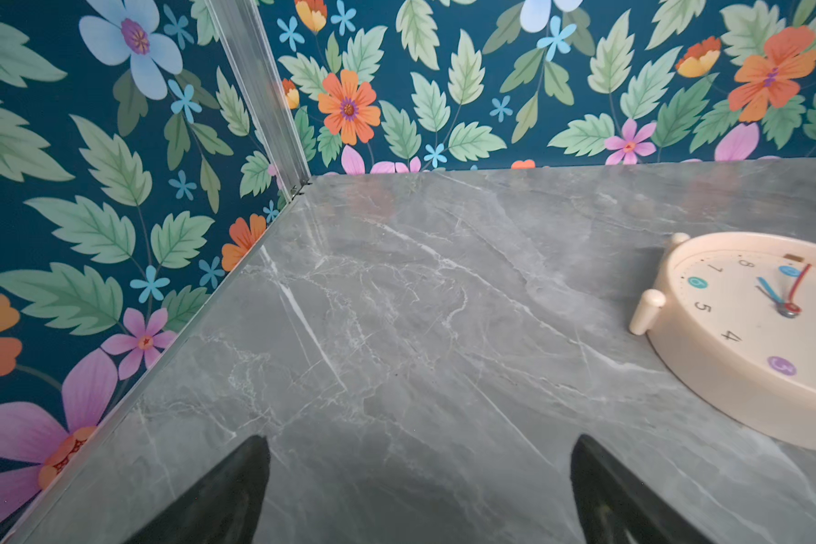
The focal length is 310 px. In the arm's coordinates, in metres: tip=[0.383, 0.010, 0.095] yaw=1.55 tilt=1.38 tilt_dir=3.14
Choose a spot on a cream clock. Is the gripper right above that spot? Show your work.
Cream clock: at (757, 313)
Spot straight below the gripper: (436, 538)
Gap right in the image ≈ 0.192 m
Gap up in the image ≈ 0.081 m
Image right, in the arm's axes = (cos(yaw), sin(yaw)) = (cos(1.55), sin(1.55)) = (0.021, 1.000)
Image up, in the arm's axes = (-sin(yaw), cos(yaw)) = (-1.000, 0.021)
Move = gap right · image right + gap up · image up = 0.192 · (0.021, 1.000) + 0.081 · (-1.000, 0.021) = (-0.077, 0.194) m
New position = tip + move = (0.383, 0.010) + (-0.077, 0.194) = (0.306, 0.204) m
Length of the move = √((-0.077)² + 0.194²) = 0.209 m
Lined up (within 0.02 m)? 0.209 ≥ 0.02, so no
